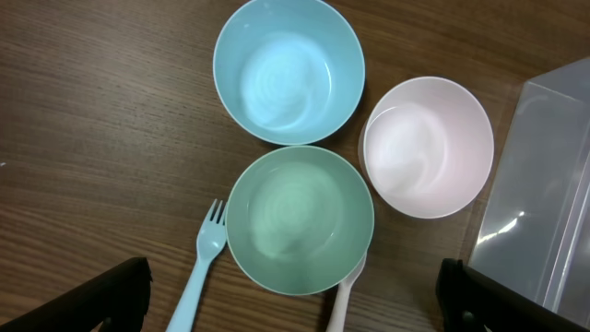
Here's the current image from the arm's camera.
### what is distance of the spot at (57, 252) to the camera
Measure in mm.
The depth is 254 mm.

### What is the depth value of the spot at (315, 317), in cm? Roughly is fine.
29 cm from the camera.

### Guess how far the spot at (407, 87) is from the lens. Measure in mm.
255 mm, roughly.

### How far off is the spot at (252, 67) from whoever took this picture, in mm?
The spot at (252, 67) sits about 273 mm away.

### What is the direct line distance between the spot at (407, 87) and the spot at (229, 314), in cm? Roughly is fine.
Best guess: 26 cm.

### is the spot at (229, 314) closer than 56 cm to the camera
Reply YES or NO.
YES

